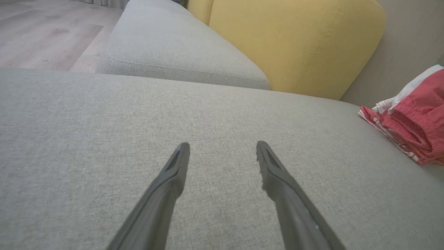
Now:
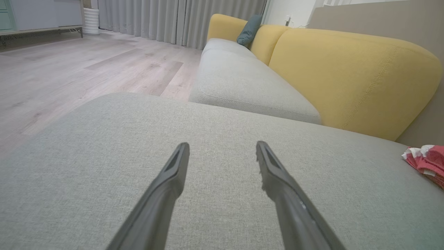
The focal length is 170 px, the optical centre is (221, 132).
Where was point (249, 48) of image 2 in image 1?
[186, 5]
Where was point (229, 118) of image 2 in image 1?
[137, 94]
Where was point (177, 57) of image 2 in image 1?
[94, 19]
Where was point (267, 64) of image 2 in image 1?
[207, 23]
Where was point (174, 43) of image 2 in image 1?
[90, 2]
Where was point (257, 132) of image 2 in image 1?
[184, 112]
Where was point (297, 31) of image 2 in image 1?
out of view
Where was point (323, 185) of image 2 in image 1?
hidden
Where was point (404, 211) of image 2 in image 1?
[386, 196]
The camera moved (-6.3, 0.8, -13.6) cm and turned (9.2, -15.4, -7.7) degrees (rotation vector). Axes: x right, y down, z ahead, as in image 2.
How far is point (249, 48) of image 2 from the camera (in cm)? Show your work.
Same point in image 1: (186, 5)
Lens distortion: small
Without the rotation = (186, 5) rotated by (-9.2, 15.4, 7.7) degrees = (247, 44)
Parallax in y = 44 - 48 = -4 px, too small to triangulate
Estimated depth ≈ 231.4 cm
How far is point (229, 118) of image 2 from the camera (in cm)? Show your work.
Same point in image 1: (137, 94)
Lens distortion: small
Without the rotation = (137, 94) rotated by (-9.2, 15.4, 7.7) degrees = (193, 117)
Parallax in x = 193 - 229 = -36 px
Pixels from centre = 193 - 221 = -28 px
Depth = (focal length × move right - pixels from centre × move ahead) / parallax = (170 × (-6.3) - (-28) × (-13.6)) / (-36) = (-1071 - 380.8) / (-36) = -1451.8 / (-36) = 40.3 cm
